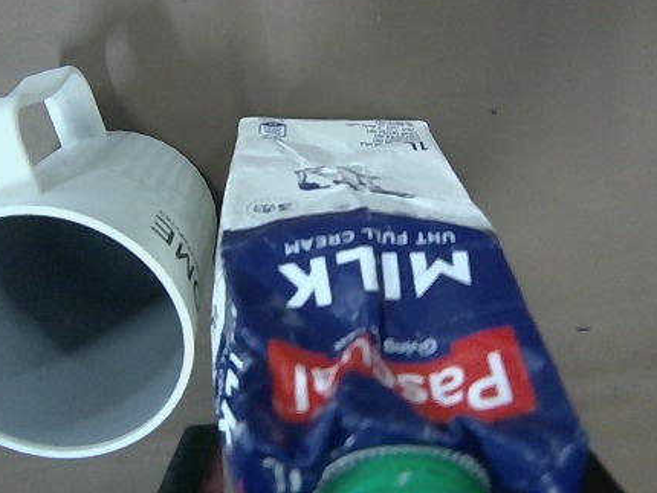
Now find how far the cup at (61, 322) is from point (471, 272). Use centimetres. ~16.8 cm.
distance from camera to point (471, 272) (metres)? ~0.154 m.
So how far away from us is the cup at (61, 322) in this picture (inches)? ~10.3 in.
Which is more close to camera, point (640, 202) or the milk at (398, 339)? The milk at (398, 339).
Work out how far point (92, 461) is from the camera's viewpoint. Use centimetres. ~33.6 cm.
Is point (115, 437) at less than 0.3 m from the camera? Yes.
